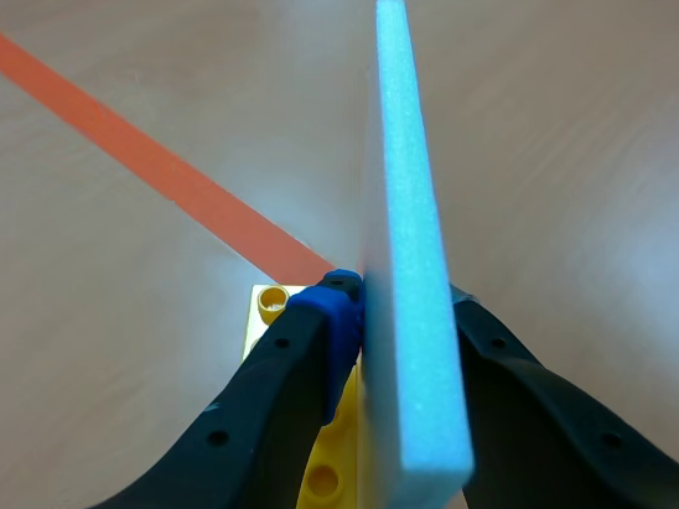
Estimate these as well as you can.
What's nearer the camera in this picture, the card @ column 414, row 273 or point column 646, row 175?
the card @ column 414, row 273

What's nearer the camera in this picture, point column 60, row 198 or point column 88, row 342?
point column 88, row 342

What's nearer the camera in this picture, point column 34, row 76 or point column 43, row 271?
point column 43, row 271

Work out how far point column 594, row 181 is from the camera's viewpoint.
about 0.212 metres

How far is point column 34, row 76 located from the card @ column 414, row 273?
about 0.261 metres

